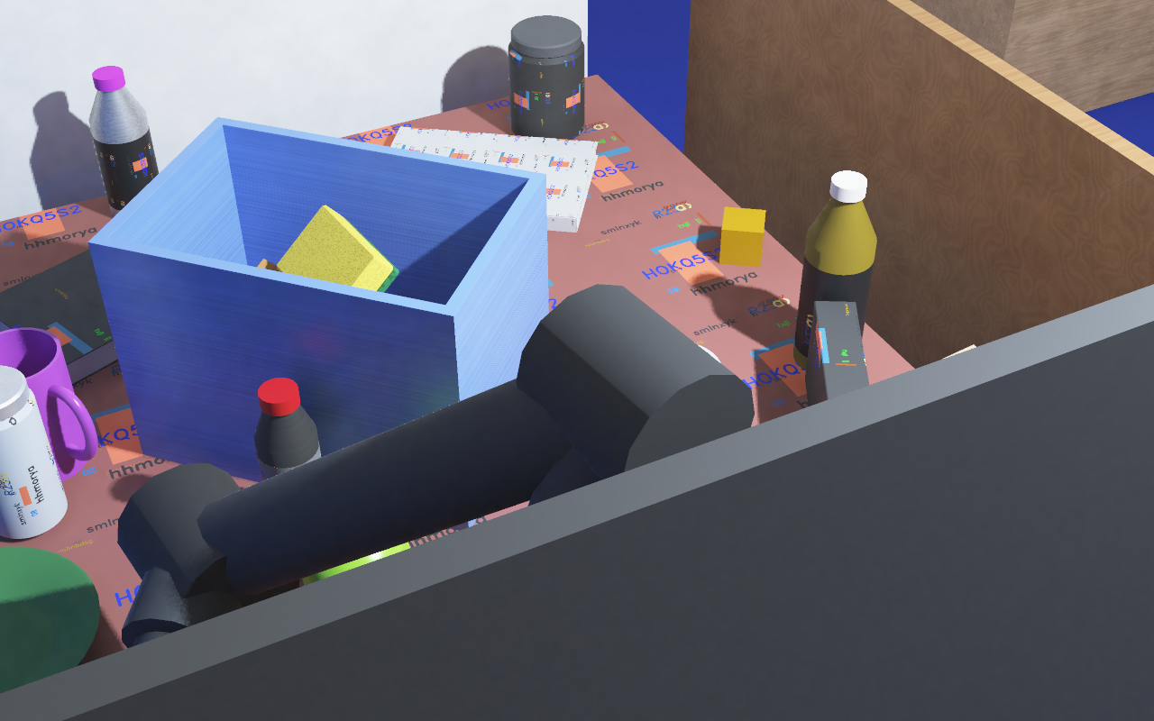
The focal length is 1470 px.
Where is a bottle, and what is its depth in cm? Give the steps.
Location: (121, 139)
Edge pixels: (95, 144), (149, 132)
Size in the image = √((149 − 95)² + (144 − 132)²) = 55 px
True size ≈ 5.5 cm
Depth = focal length × true size / size in the image = 1470 × 5.5 / 55 = 147.0 cm
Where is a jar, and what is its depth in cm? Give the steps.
Location: (546, 77)
Edge pixels: (545, 15), (545, 137)
Size in the image = 137 − 15 = 122 px
True size ≈ 13.3 cm
Depth = focal length × true size / size in the image = 1470 × 13.3 / 122 = 160.3 cm
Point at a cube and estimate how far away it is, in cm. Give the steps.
Location: (742, 236)
Edge pixels: (739, 265), (744, 208)
Size in the image = √((744 − 739)² + (265 − 208)²) = 57 px
True size ≈ 5.7 cm
Depth = focal length × true size / size in the image = 1470 × 5.7 / 57 = 147.0 cm
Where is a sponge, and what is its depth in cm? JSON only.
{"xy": [337, 254], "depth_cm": 115.0}
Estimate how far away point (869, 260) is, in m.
1.263
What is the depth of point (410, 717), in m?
0.549
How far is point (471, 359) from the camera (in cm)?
110.1
